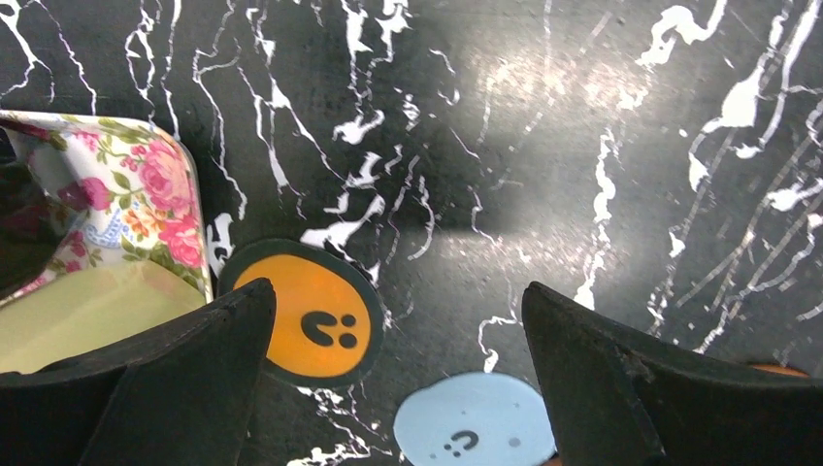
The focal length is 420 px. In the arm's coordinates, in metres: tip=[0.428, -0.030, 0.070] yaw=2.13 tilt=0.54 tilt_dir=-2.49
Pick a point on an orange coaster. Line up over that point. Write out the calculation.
Orange coaster: pixel (327, 335)
Spot straight below the gripper: (405, 238)
Error right in the picture ≈ -0.040 m
Error up in the picture ≈ -0.054 m
Picture right, in the arm's axes = (cos(yaw), sin(yaw)) = (cos(2.13), sin(2.13)) = (-0.531, 0.848)
Picture up, in the arm's axes = (-sin(yaw), cos(yaw)) = (-0.848, -0.531)
Move = error right × picture right + error up × picture up = -0.040 × (-0.531, 0.848) + (-0.054) × (-0.848, -0.531) = (0.067, -0.005) m
Goal = tip + move = (0.428, -0.030) + (0.067, -0.005) = (0.495, -0.035) m
Distance to move = √(0.067² + (-0.005)²) = 0.067 m
Lined up before the move (within 0.02 m)? 0.067 ≥ 0.02, so no
